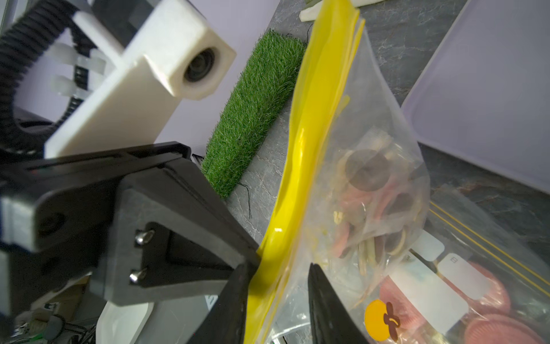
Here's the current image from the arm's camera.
Input: so is the ziploc bag located at x=467, y=290 left of the tool tip or what
Output: No
Input: quick check: the yellow zip strip located at x=434, y=204 left or right of the tool tip
Output: right
Input: how far do I still have to push forward to be even with the yellow zip strip located at x=434, y=204
Report lengths in meters. No need to be exact. Leave out the unit.
Output: 0.09
